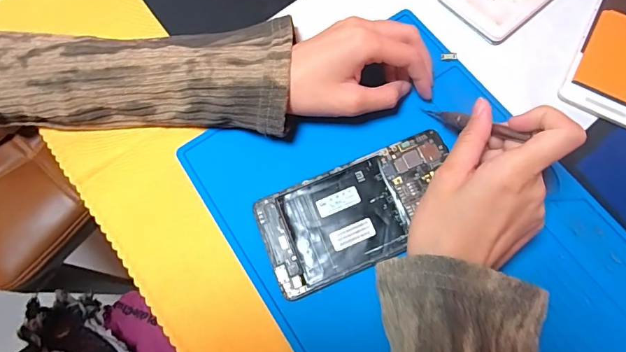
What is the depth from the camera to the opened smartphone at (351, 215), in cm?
30.5
